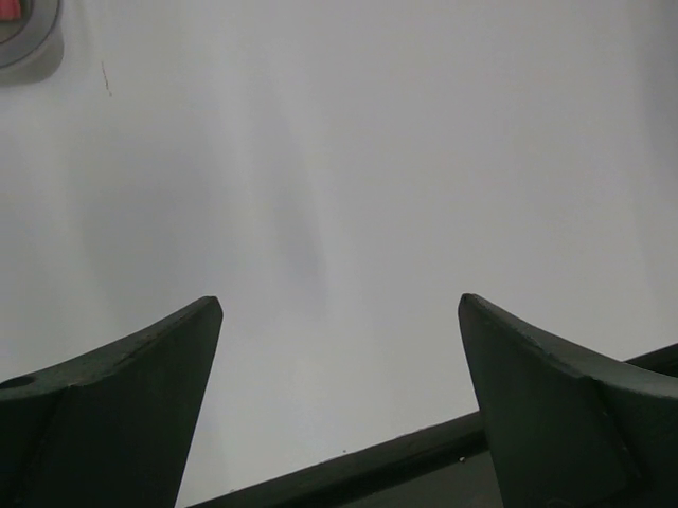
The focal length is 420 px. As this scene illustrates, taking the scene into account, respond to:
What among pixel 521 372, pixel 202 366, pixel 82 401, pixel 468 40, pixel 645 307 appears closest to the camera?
pixel 82 401

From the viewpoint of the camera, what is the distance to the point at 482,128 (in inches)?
14.15

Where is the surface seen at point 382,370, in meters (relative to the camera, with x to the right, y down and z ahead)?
(0.033, 0.094, 0.342)

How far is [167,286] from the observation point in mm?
294

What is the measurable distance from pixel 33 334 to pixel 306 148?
228 mm

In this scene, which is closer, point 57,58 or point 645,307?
point 57,58

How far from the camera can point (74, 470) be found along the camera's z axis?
7.0 cm

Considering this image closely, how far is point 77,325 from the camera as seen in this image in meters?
0.279

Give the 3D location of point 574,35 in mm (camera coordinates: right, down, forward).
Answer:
(218, -209, 385)

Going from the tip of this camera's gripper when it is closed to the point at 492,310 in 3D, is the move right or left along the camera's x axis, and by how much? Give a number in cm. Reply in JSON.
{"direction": "right", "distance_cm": 4.7}

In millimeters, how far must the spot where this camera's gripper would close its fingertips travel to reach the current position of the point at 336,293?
179

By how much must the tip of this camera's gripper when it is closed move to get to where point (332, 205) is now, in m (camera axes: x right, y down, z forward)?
(-0.006, -0.058, 0.176)

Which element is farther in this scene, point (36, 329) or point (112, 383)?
point (36, 329)

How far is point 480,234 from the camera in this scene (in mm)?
362

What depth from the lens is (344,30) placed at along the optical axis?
325mm

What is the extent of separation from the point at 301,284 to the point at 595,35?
1.205 ft

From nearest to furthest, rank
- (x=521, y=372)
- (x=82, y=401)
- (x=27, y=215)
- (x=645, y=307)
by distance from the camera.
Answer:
(x=82, y=401)
(x=521, y=372)
(x=27, y=215)
(x=645, y=307)

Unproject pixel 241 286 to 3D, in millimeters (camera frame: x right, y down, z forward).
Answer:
(-76, 21, 308)

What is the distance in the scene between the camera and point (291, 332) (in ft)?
1.048

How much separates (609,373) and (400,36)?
0.329 metres

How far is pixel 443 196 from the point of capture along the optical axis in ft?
1.153

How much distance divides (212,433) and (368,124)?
10.48 inches

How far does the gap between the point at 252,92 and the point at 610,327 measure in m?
0.398

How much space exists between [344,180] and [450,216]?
0.098 metres

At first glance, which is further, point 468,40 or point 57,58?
point 468,40

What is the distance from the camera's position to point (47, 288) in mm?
274

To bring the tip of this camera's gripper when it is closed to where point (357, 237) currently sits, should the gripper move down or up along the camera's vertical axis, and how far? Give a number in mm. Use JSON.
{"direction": "up", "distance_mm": 34}
